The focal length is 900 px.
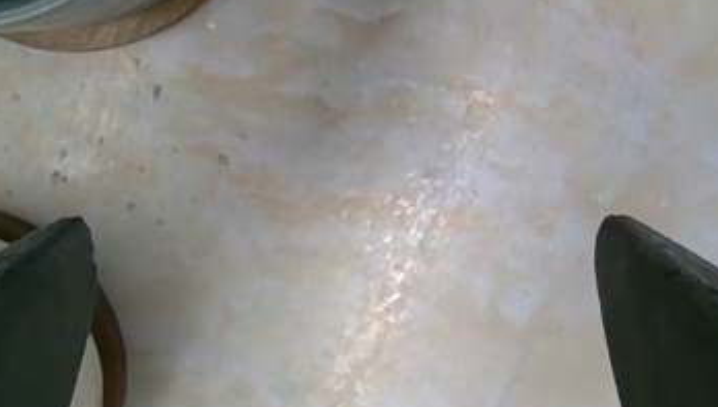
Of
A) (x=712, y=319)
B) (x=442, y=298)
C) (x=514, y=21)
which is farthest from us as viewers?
(x=442, y=298)

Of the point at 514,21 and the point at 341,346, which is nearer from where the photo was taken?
the point at 514,21

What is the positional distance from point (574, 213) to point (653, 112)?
4.1 cm

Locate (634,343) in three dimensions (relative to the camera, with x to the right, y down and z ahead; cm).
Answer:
(4.0, 2.0, 13.1)

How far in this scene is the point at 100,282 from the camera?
290mm

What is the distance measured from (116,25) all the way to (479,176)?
121 mm

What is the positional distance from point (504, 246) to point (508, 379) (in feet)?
0.149

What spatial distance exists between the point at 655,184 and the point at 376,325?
0.331 ft

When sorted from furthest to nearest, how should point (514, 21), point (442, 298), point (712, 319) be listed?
point (442, 298) > point (514, 21) > point (712, 319)

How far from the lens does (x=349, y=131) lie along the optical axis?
11.04 inches

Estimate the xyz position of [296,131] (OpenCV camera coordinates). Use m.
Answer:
(-0.020, -0.023, 0.280)

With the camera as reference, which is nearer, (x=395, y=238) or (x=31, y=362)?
(x=31, y=362)

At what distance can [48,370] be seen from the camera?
0.420 feet

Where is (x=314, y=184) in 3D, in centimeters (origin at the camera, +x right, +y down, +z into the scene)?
(-1.4, -0.6, 28.4)

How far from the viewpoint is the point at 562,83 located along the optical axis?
0.916 feet

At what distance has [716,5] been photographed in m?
0.275

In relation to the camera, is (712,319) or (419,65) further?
(419,65)

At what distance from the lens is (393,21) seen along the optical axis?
0.895 ft

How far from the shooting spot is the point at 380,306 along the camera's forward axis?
29.5cm

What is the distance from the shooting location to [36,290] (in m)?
0.122

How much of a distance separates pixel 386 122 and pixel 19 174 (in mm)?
116

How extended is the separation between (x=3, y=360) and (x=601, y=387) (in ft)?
0.765

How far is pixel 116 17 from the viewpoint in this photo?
9.39 inches
